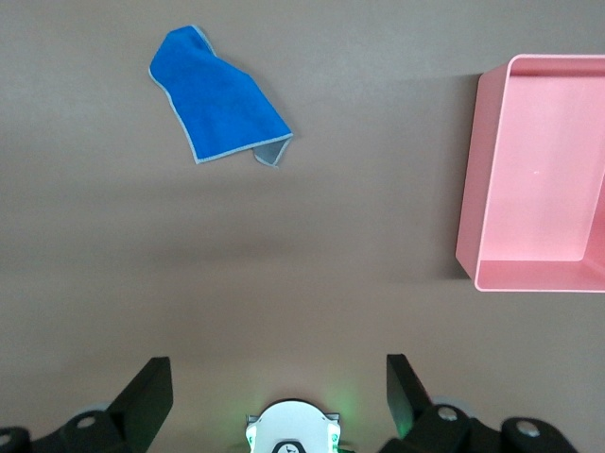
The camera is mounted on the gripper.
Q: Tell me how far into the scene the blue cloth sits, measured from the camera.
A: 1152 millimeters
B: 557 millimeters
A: B
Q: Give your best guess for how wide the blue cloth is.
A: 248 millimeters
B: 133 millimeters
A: B
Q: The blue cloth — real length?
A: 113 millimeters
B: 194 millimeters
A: B
